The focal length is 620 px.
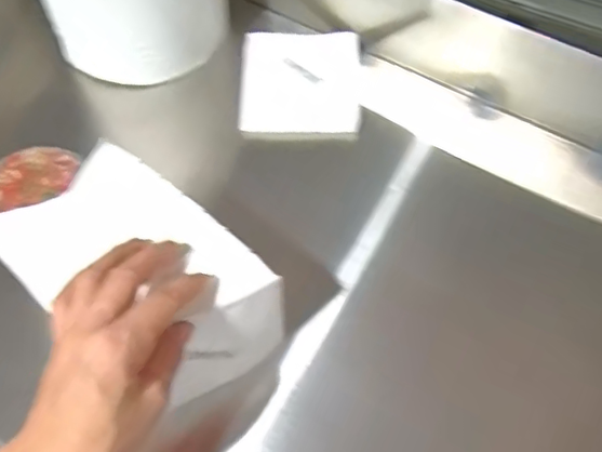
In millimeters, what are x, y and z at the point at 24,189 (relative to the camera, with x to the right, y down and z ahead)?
(-212, -28, 475)

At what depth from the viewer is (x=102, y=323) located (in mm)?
343

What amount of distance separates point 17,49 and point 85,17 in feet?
0.67

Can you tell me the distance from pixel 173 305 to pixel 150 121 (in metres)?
0.46

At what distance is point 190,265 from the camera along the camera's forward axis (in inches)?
16.40

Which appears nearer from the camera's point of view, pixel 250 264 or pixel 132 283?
pixel 132 283

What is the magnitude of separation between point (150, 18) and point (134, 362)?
1.218ft

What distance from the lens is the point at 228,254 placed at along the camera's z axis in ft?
1.37

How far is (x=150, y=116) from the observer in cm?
76.3

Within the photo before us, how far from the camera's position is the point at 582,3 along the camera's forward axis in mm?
2054

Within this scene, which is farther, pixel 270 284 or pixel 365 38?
pixel 365 38

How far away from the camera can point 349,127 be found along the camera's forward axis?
609mm

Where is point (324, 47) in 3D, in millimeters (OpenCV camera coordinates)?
(25, -188, 651)

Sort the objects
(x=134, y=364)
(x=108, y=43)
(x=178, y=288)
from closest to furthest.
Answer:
(x=134, y=364)
(x=178, y=288)
(x=108, y=43)

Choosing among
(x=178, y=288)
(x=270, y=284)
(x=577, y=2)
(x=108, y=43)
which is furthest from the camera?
(x=577, y=2)

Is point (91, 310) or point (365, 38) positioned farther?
point (365, 38)

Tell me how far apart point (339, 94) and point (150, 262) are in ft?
1.02

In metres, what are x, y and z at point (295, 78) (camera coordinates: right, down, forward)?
(-0.006, -0.151, 0.637)

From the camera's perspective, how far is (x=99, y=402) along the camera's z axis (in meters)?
0.32

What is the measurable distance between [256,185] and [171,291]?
1.837ft

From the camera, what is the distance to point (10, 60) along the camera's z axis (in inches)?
30.03

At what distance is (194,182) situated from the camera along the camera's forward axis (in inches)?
34.06

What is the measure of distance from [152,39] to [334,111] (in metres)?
0.19
